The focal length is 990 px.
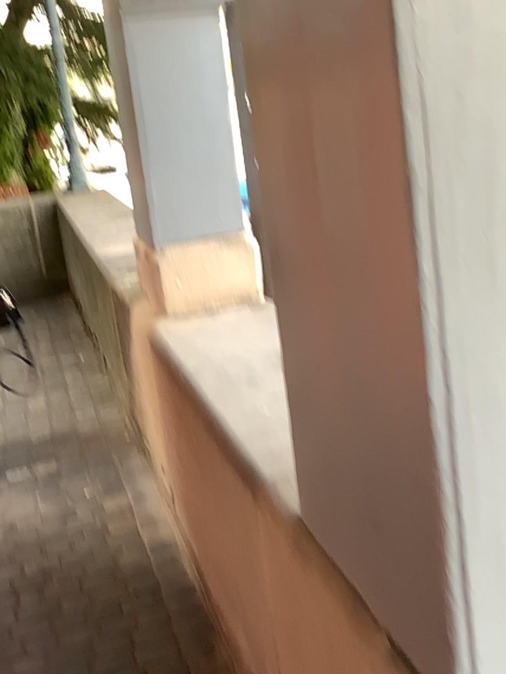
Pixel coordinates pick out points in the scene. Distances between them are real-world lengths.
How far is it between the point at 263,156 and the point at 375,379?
43cm

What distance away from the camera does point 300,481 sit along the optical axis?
155cm

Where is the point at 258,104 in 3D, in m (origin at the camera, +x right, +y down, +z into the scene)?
(0.01, -0.33, 1.40)

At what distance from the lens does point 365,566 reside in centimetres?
133

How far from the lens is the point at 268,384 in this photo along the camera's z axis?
2.22 m

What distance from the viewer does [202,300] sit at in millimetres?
3160

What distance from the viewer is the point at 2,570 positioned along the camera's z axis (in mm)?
3122

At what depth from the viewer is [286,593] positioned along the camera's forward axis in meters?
1.70

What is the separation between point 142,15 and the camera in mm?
2937

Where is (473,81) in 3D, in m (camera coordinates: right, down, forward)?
(0.21, -0.24, 0.95)

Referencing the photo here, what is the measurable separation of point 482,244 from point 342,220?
0.70 ft

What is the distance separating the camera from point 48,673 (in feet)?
8.34

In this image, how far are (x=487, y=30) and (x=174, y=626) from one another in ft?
6.89

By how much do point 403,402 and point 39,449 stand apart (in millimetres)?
3297

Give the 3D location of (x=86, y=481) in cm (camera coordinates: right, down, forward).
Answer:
(-64, 55, 378)

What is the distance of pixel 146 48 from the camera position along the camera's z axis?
2.98m
